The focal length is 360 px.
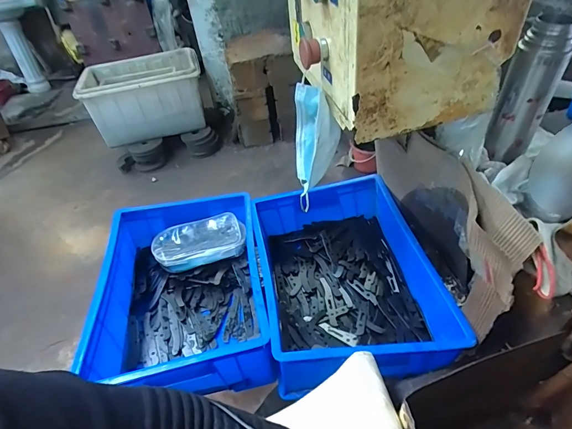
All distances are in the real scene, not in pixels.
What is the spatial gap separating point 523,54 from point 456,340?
0.409 meters

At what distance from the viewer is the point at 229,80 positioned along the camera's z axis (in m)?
2.344

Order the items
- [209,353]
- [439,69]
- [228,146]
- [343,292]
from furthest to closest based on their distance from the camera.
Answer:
1. [228,146]
2. [343,292]
3. [209,353]
4. [439,69]

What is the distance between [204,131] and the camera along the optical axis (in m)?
2.262

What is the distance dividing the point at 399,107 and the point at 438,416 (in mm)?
397

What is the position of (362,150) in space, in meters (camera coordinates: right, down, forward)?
(0.394, -0.331, 1.873)

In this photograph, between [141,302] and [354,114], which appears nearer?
[354,114]

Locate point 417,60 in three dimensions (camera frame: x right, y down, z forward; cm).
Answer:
(14.7, -17.2, 40.3)

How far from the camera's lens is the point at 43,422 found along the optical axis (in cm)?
19.6

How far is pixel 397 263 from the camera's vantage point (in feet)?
2.486

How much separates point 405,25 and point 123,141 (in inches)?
81.24

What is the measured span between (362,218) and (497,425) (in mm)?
471

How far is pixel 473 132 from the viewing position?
50.2 cm

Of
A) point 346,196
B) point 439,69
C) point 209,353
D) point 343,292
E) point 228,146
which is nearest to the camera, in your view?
point 439,69

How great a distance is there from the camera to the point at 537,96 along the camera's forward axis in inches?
19.61

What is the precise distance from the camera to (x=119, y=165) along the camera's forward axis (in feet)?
7.157

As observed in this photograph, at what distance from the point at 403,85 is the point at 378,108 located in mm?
37

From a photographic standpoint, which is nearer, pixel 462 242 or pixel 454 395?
pixel 454 395

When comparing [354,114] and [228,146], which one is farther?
[228,146]

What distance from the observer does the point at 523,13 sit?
0.395 m

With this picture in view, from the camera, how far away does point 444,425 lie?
1.594ft

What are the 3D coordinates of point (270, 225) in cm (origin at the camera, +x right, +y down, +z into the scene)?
(-3.7, 2.6, 87.1)

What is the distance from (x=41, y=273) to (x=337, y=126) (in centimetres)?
189.9
